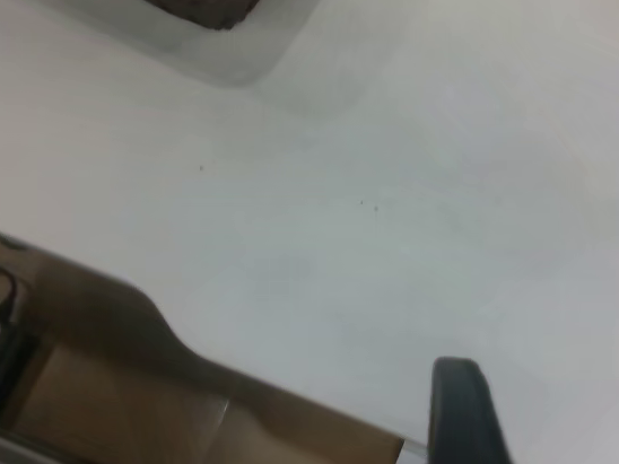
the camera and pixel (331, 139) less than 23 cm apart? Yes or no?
no

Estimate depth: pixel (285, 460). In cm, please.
130.1

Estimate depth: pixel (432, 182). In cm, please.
45.4

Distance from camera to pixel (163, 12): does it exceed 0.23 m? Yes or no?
yes

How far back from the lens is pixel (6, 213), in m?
0.437

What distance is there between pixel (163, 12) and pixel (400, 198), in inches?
8.3

